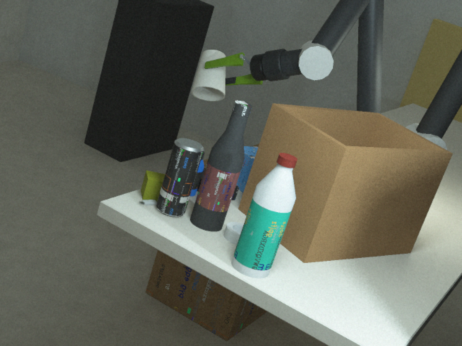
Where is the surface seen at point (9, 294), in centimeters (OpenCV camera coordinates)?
(-71.5, 39.3, 244.3)

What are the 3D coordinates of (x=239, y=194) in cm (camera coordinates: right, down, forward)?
(1.7, 4.3, 153.2)

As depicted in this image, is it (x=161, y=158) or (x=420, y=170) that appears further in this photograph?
(x=161, y=158)

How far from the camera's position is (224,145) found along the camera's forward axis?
1.279 metres

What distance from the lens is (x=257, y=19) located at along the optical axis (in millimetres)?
4280

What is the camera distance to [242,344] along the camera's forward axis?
2574mm

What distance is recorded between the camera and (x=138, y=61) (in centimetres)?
362.4

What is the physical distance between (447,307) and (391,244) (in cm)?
203.9

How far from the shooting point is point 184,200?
4.351ft

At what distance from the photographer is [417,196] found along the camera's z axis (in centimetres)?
143.1

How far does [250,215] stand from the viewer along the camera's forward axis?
1.193 metres

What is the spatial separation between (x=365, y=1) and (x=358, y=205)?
533mm

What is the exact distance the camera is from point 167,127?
4.037 metres

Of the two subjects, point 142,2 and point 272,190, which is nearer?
point 272,190

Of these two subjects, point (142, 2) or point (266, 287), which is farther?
point (142, 2)

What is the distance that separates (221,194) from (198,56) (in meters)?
2.782

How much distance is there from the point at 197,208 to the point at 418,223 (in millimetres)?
452

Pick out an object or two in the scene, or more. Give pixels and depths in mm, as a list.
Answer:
- can [180,177]: 1303 mm
- cube [151,185]: 1358 mm
